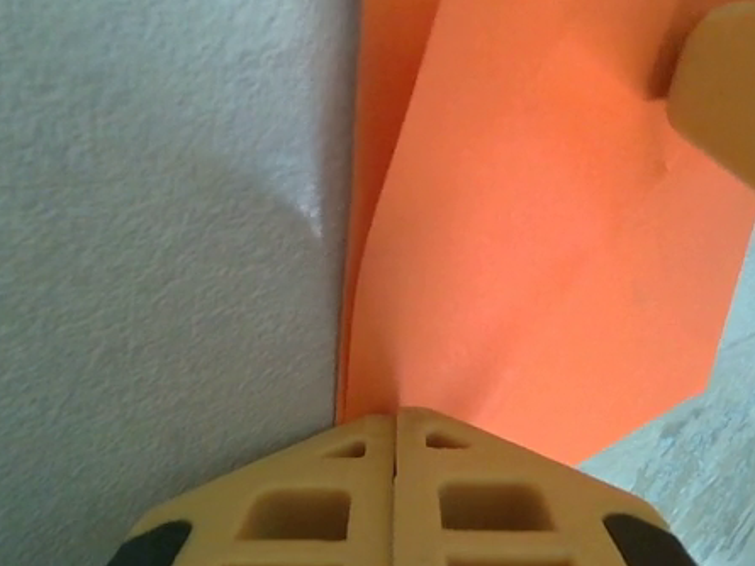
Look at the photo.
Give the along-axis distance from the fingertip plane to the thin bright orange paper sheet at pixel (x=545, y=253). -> 13 mm.
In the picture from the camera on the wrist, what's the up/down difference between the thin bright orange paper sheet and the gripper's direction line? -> 23 mm up.
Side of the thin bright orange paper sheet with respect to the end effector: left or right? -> Right.
